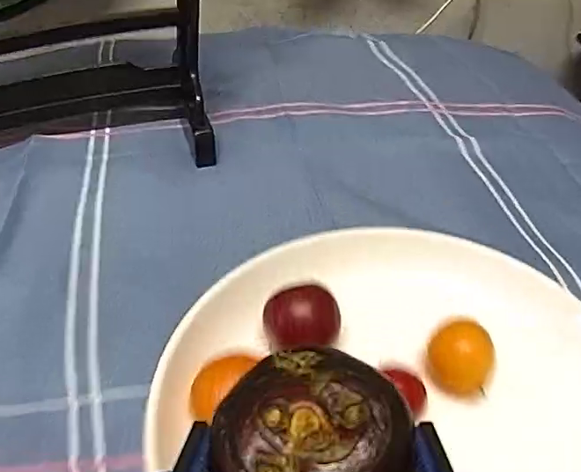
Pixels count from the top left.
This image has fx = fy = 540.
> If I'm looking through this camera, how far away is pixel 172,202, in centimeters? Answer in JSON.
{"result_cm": 38.7}
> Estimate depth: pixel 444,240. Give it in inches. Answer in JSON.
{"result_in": 12.4}
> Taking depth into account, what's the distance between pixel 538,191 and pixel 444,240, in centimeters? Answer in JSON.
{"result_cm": 14.6}
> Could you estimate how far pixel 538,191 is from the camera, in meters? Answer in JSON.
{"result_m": 0.405}
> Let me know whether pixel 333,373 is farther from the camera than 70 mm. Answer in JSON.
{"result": true}
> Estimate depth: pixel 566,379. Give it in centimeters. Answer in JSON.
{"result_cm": 26.7}
